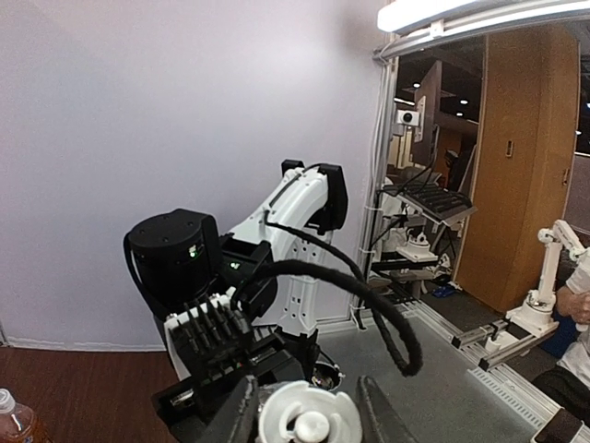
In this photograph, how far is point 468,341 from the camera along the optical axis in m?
0.742

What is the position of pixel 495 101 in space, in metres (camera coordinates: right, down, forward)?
(1.753, -1.185, 2.288)

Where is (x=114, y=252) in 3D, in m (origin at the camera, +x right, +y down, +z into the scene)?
(-0.418, 0.047, 0.601)

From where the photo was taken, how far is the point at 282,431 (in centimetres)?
7.6

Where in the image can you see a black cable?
(369,295)

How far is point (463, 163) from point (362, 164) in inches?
105.87

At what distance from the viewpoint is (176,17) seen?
0.507 m

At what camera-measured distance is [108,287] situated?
614 millimetres

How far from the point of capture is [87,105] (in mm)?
500

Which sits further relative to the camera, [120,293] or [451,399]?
[120,293]

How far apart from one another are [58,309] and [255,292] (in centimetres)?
64.5

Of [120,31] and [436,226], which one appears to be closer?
[120,31]

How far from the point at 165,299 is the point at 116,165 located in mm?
492

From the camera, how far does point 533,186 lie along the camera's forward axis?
2024mm

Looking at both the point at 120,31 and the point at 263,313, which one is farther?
the point at 120,31

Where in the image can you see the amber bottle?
(14,423)

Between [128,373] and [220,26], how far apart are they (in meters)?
0.768

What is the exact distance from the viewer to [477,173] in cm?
260.1

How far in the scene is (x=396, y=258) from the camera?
140.9 cm
